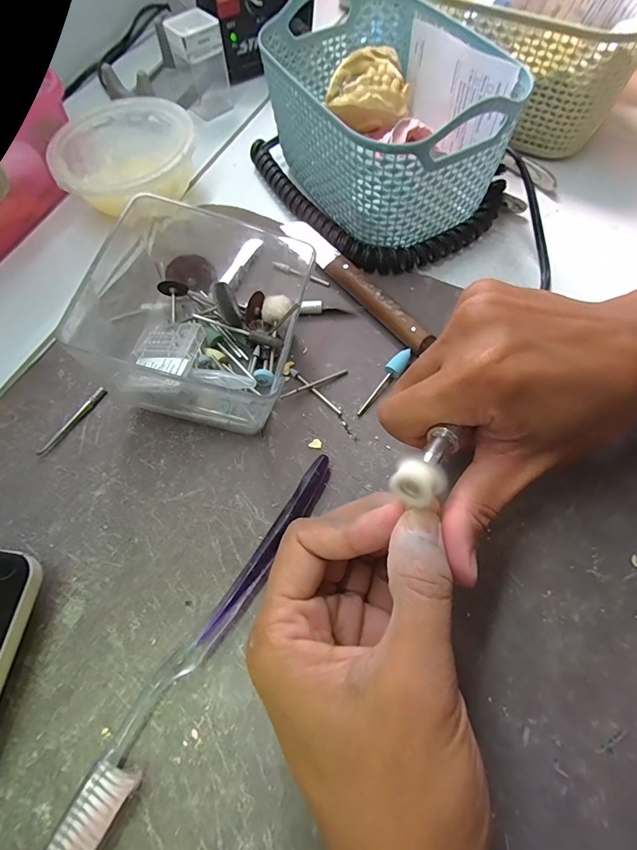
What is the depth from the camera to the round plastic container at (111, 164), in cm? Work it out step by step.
Edge pixels: (45, 157), (192, 157)
Real size parallel to the image plane ≈ 10.9 cm
Apparent size = 192 - 45 = 147 px
Focal length ≈ 410 px
Distance from the camera = focal length × real size / apparent size = 410 × 10.9 / 147 = 30.4 cm
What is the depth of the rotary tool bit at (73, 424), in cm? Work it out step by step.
Edge pixels: (104, 389), (40, 456)
Real size parallel to the image plane ≈ 5.4 cm
Apparent size = √((104 - 40)² + (456 - 389)²) = 93 px
Distance from the camera = focal length × real size / apparent size = 410 × 5.4 / 93 = 23.8 cm
